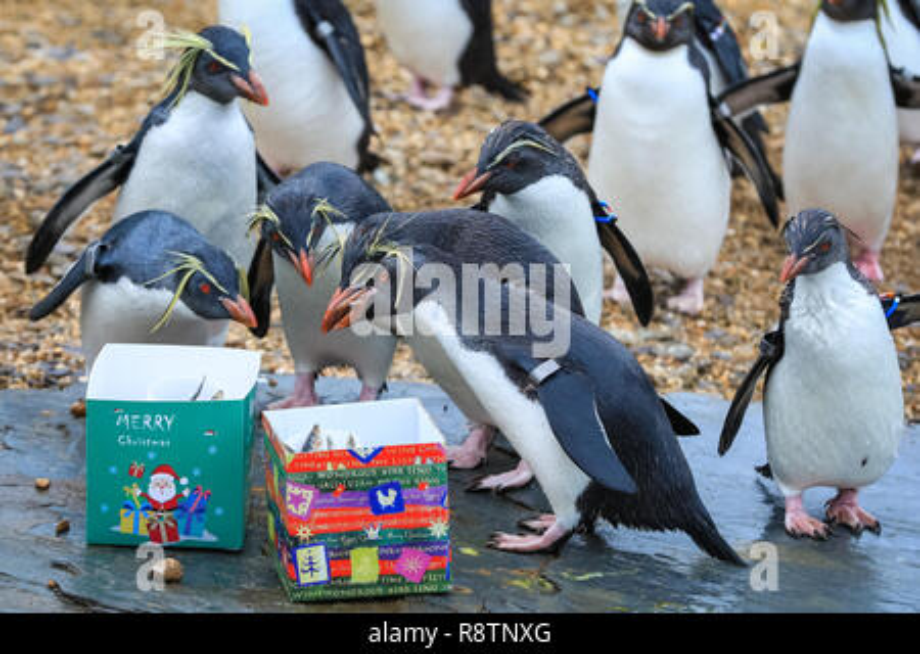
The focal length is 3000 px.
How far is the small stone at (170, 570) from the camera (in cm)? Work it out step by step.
Opposite edges: (154, 570), (183, 570)
Real span ≈ 6.4 cm
Span in pixels = 183 - 154 = 29 px
Distance from the camera = focal length × real span / span in pixels = 3000 × 6.4 / 29 = 662.1 cm
